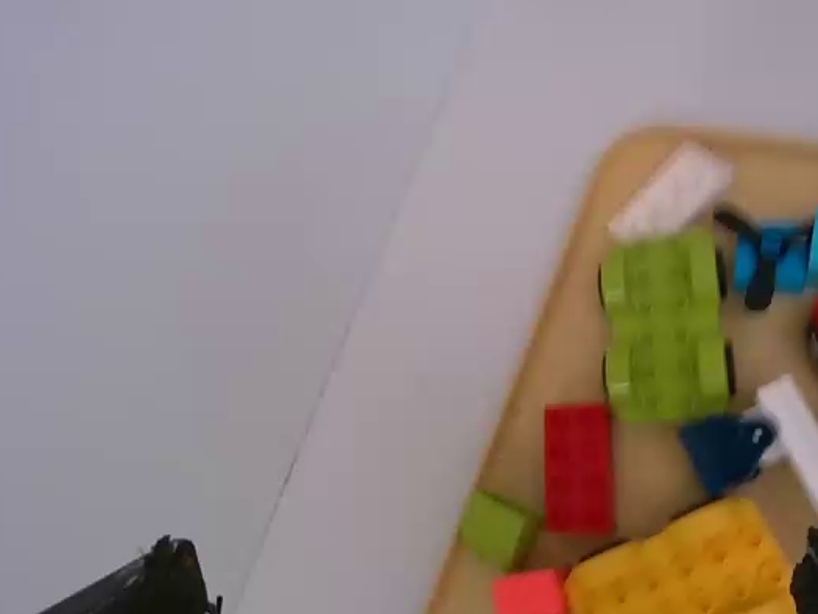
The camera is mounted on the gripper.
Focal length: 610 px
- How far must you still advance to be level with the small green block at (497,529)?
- 132mm in the pointing direction.
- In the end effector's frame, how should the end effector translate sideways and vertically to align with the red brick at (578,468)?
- Shift 36mm to the right and 85mm down.
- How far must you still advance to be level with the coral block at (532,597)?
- 102mm in the pointing direction.
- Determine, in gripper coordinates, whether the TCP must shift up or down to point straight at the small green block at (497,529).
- Move the gripper down.
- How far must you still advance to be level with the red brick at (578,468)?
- 141mm in the pointing direction.
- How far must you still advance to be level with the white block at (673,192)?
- 196mm in the pointing direction.
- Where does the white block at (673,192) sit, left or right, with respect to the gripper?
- right
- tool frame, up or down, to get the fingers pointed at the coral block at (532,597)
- The gripper should go down.
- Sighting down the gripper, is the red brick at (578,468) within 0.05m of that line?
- No.
